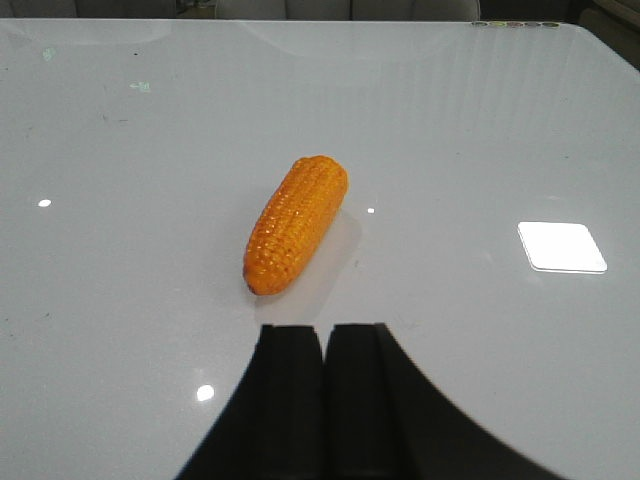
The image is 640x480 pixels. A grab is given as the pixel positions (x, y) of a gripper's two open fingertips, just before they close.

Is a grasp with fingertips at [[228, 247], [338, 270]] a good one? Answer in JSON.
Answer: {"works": true}

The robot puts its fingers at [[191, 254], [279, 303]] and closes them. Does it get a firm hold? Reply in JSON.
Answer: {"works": false, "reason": "slips"}

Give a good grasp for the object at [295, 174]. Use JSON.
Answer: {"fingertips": [[249, 220], [344, 244]]}

